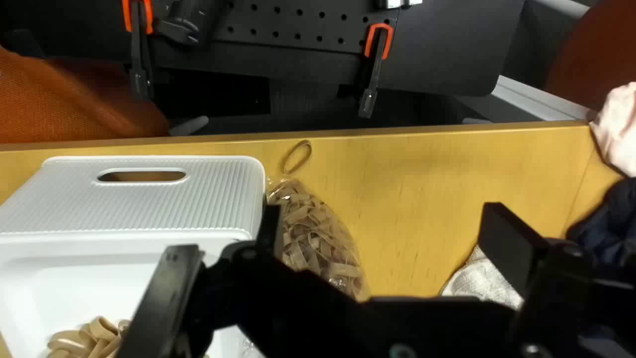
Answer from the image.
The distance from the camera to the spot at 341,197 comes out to 0.541 m.
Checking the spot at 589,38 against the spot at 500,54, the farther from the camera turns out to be the spot at 589,38.
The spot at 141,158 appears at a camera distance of 0.475 m.
